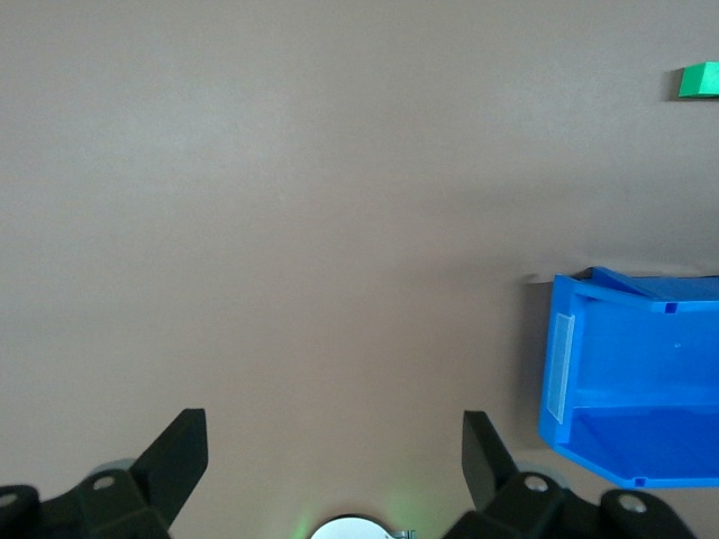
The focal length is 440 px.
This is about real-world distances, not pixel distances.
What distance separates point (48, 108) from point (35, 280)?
0.232 metres

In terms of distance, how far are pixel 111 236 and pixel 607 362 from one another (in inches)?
28.49

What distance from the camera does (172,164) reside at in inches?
22.08

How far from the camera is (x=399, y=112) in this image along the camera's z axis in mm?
550

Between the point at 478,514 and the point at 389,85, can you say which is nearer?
the point at 478,514

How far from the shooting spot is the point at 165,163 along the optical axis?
56.1cm

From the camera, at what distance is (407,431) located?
0.660 m

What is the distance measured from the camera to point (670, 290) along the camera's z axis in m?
0.517

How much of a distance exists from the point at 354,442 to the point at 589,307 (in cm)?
39.9

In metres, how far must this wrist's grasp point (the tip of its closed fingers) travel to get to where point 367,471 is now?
0.569

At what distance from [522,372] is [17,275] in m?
0.728

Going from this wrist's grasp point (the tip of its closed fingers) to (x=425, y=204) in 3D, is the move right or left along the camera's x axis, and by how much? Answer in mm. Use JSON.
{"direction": "right", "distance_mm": 93}

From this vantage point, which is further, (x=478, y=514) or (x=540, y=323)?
(x=540, y=323)

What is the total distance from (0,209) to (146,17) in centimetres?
31.9

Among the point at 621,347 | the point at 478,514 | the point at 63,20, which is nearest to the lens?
the point at 478,514

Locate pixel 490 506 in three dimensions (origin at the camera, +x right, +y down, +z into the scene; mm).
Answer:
(28, 51, 95)

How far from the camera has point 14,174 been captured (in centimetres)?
56.4

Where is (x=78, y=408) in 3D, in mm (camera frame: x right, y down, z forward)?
(-427, 201, 647)

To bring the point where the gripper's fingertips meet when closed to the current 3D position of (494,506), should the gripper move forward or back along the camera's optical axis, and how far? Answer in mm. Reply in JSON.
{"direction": "back", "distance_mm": 68}

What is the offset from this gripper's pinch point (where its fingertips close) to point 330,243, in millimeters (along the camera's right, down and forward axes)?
(-33, -104, 424)

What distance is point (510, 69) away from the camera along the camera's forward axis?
1.771 ft

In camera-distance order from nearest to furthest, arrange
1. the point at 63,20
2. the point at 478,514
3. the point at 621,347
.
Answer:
the point at 478,514
the point at 63,20
the point at 621,347

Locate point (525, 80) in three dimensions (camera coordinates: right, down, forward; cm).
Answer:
(20.4, -24.4, 54.3)

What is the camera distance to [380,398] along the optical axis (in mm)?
645

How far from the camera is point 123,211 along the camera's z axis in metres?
0.575

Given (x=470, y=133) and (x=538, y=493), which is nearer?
(x=538, y=493)

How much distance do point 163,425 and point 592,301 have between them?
656mm
